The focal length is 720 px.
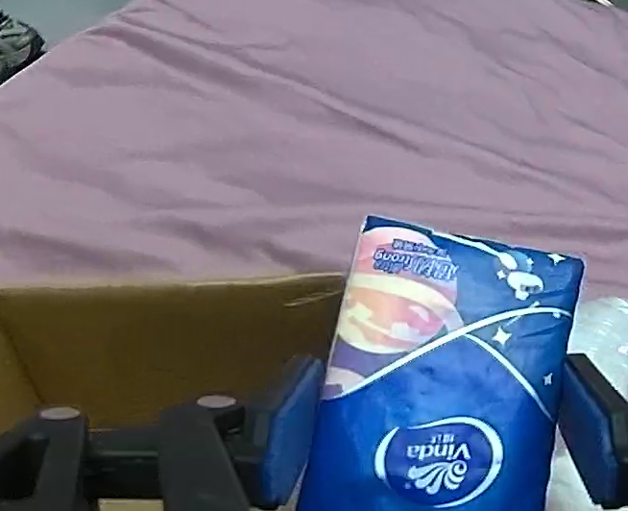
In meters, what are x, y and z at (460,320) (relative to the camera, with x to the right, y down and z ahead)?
(0.029, 0.013, 0.139)

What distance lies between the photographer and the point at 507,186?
1.472 ft

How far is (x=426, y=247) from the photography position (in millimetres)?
145

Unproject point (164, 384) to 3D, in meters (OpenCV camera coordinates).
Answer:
(-0.066, 0.057, 0.308)

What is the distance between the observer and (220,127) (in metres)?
0.470

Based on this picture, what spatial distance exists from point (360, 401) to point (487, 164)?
0.354 m

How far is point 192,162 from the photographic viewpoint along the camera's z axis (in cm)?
44.6

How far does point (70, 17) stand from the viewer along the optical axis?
54.24 inches

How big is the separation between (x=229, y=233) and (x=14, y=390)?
163 mm

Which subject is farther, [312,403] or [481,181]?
[481,181]

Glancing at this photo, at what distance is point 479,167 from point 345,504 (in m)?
0.360

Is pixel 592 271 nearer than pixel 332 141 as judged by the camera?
Yes

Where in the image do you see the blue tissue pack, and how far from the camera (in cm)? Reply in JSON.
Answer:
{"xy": [446, 391], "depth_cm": 13.5}

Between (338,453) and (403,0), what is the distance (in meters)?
0.531

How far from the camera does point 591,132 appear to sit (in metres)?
0.499

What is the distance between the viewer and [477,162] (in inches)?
18.18

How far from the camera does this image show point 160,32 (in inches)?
21.05

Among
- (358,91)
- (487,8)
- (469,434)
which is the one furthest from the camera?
(487,8)
